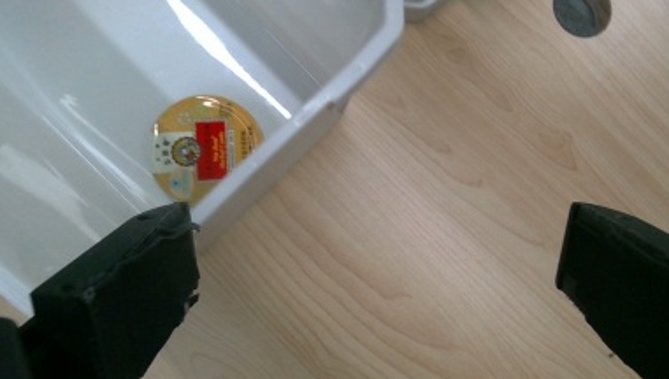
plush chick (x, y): not visible
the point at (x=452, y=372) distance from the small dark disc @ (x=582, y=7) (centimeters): 29.5
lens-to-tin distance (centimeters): 23.8
